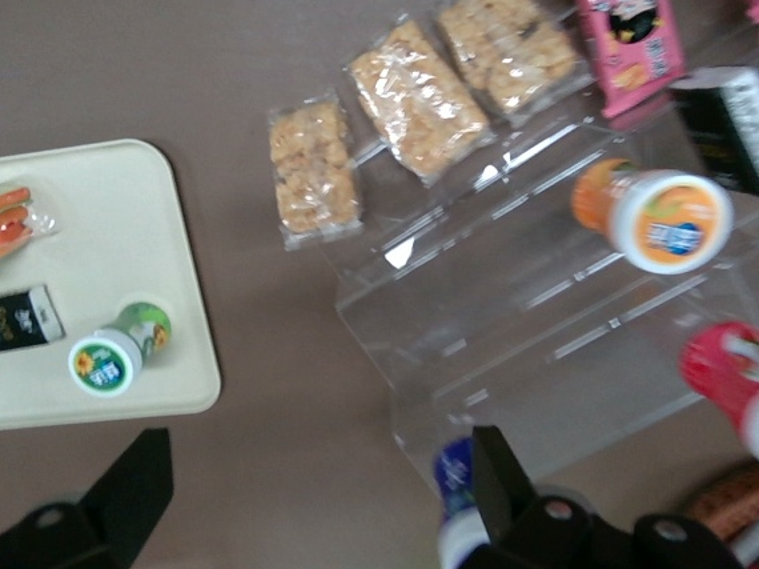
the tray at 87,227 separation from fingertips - 40 cm.
